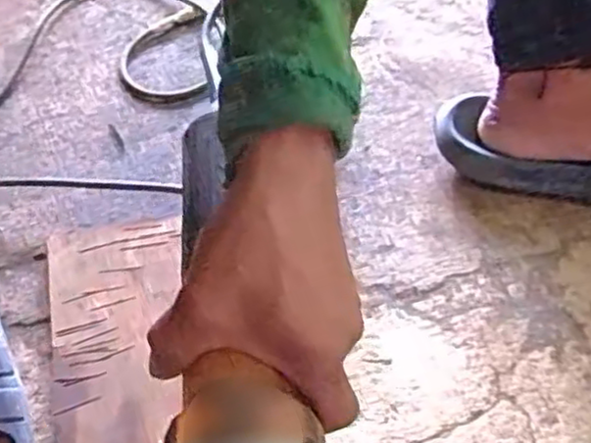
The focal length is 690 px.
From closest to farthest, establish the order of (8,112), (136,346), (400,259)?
(136,346) < (400,259) < (8,112)

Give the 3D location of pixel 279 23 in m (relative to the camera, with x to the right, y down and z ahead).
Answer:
(-0.008, -0.085, 0.301)

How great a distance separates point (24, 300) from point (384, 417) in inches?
10.58

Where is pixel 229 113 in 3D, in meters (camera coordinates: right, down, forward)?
(-0.030, -0.049, 0.313)

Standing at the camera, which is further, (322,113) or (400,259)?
(400,259)

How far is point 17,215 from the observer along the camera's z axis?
0.533 m

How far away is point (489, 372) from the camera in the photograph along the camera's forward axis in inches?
19.35

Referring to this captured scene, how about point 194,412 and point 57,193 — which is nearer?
point 194,412

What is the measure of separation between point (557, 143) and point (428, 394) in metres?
0.223

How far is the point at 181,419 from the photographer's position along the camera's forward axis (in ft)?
0.970

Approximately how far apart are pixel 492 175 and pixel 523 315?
122 mm

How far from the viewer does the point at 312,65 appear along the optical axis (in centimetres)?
30.2

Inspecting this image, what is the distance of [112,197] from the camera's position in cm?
54.9

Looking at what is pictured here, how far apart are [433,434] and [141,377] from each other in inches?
7.64

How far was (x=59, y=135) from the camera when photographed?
589 millimetres

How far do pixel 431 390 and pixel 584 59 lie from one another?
25.4cm

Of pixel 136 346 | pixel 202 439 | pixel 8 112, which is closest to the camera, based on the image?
pixel 202 439

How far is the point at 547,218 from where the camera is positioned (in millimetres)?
581

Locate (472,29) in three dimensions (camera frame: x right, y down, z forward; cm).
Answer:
(17.4, -19.0, 72.4)

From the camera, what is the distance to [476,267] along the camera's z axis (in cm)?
54.4

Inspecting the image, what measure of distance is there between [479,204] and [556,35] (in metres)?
0.138

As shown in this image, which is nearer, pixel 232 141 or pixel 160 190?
pixel 232 141

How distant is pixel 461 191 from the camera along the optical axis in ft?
1.921
